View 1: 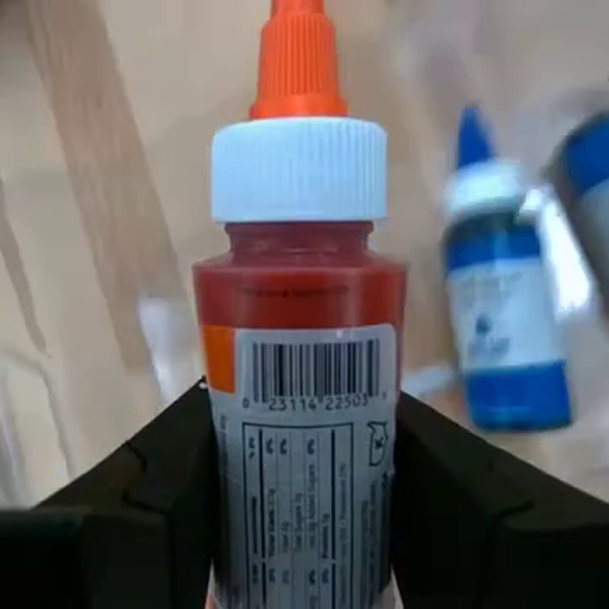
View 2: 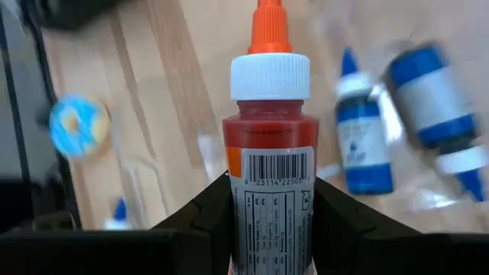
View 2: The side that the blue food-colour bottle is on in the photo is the right.
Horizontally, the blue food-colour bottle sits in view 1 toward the right.
